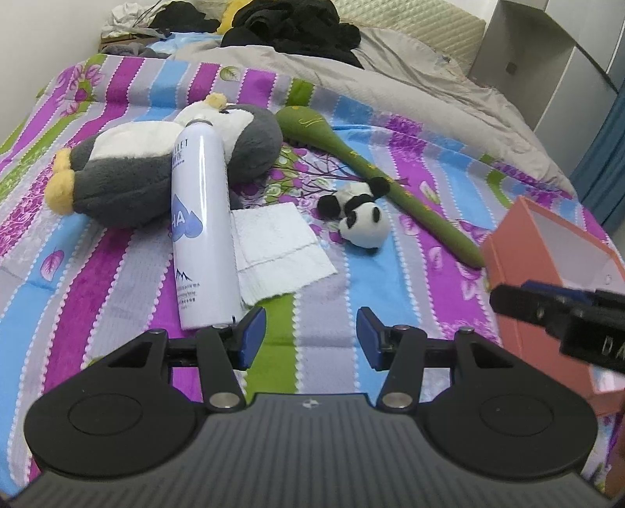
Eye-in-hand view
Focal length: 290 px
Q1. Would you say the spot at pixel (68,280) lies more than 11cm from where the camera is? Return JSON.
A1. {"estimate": true}

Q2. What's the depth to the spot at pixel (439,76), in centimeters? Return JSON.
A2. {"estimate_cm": 82.6}

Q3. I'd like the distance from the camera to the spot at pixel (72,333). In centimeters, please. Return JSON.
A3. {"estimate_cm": 20.3}

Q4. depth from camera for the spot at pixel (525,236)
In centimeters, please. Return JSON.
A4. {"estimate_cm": 31.7}

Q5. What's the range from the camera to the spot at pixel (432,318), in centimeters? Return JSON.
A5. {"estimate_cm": 31.5}

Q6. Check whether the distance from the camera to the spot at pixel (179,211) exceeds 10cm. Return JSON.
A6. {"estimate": true}

